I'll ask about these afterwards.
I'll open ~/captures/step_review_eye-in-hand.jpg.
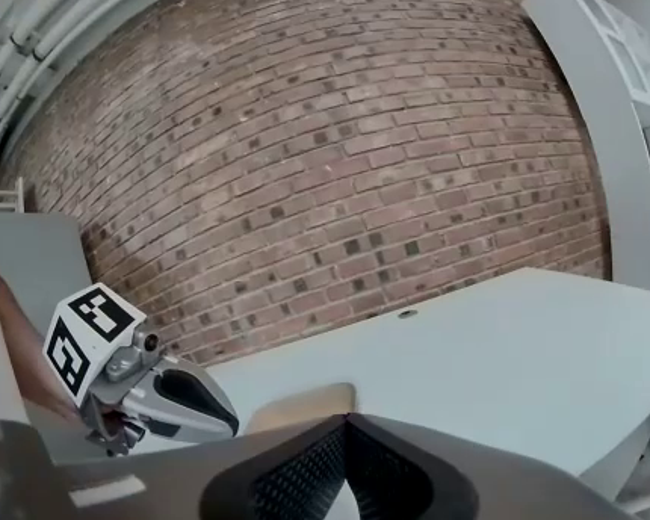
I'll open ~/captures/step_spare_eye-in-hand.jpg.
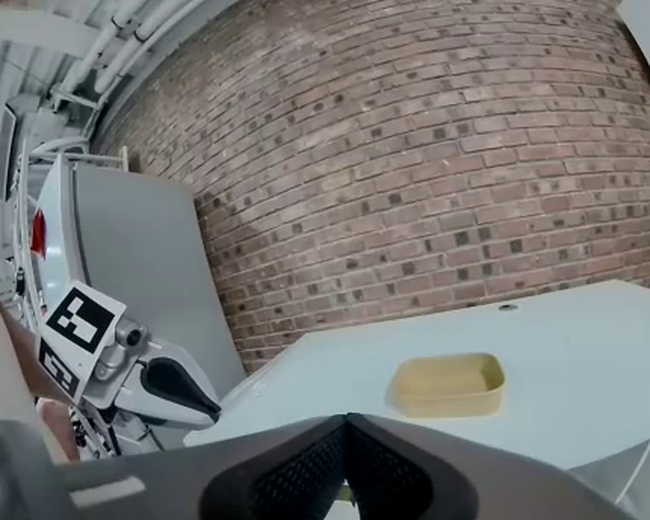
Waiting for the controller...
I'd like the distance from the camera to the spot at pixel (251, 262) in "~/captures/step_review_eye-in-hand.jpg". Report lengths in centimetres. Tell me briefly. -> Depth: 71.3 cm.
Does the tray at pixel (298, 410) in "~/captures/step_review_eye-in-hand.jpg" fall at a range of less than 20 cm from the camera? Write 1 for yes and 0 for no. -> 0
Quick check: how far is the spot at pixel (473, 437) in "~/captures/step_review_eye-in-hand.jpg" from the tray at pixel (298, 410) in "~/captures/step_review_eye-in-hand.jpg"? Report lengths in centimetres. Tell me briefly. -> 24.8 cm or so.
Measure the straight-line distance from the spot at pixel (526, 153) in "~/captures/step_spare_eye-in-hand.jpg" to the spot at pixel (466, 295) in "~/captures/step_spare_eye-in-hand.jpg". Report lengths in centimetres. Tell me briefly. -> I'd say 51.6 cm.
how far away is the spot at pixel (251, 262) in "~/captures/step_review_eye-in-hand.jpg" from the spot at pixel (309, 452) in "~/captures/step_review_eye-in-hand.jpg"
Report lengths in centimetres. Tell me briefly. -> roughly 69.1 cm
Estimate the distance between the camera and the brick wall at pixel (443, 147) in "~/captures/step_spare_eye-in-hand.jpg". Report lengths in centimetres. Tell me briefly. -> 66.0 cm from the camera.
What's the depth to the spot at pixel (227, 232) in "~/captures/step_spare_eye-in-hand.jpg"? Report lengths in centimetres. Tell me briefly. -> That's 98.0 cm.
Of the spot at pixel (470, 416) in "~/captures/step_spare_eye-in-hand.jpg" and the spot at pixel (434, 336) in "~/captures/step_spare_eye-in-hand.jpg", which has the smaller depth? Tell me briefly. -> The spot at pixel (470, 416) in "~/captures/step_spare_eye-in-hand.jpg" sits closer.
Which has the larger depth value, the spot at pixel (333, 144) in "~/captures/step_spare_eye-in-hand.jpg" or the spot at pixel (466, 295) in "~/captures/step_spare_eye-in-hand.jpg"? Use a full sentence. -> The spot at pixel (333, 144) in "~/captures/step_spare_eye-in-hand.jpg" is the more distant one.
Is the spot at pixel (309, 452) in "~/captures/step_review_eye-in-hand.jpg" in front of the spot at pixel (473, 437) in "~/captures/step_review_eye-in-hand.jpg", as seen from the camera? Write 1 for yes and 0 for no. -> 1
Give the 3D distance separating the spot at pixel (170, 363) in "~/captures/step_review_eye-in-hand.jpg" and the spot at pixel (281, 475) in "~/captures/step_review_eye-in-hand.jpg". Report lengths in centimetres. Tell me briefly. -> About 22.1 cm.
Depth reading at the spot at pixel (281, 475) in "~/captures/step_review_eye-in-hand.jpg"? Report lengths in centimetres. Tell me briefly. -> Around 5.0 cm.
